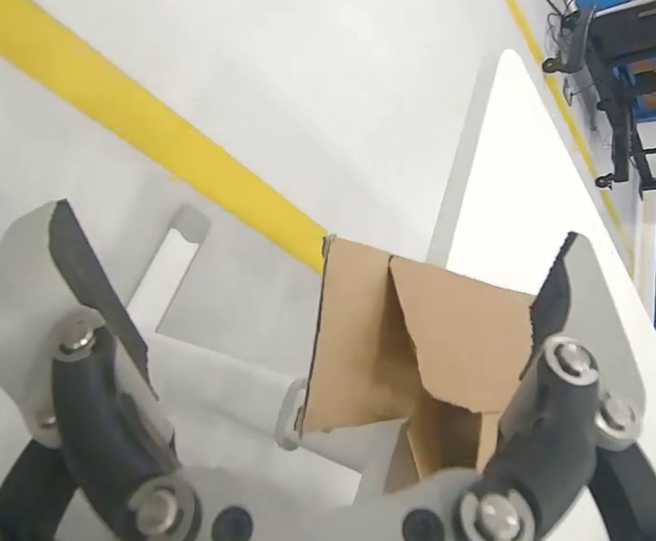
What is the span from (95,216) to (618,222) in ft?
10.96

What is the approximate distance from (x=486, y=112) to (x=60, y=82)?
644 millimetres

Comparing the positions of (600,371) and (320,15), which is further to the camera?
(320,15)

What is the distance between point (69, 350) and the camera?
7.7 centimetres

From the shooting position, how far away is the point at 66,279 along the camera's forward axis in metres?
0.09

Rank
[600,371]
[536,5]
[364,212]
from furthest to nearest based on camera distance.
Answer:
1. [536,5]
2. [364,212]
3. [600,371]

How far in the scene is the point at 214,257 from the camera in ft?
2.75

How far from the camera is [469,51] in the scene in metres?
1.53

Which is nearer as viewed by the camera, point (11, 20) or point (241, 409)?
point (241, 409)

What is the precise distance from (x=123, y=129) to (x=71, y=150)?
0.292 feet

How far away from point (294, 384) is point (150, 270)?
16.10 inches

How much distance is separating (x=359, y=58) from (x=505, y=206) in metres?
0.95

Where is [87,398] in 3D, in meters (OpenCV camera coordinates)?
(-0.038, 0.020, 0.073)

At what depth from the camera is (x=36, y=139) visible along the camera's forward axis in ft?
2.04

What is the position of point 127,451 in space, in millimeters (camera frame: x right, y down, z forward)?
(-31, 28, 73)

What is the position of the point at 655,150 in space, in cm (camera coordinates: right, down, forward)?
(230.1, -82.7, 297.5)

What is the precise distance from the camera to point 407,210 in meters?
1.27

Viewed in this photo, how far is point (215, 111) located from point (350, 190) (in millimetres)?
399

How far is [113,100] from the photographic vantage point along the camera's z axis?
2.280 feet

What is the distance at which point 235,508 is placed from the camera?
0.213 feet

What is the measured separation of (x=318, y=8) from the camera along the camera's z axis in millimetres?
1005

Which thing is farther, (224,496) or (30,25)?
(30,25)

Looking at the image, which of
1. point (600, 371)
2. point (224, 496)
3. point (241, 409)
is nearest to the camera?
point (224, 496)
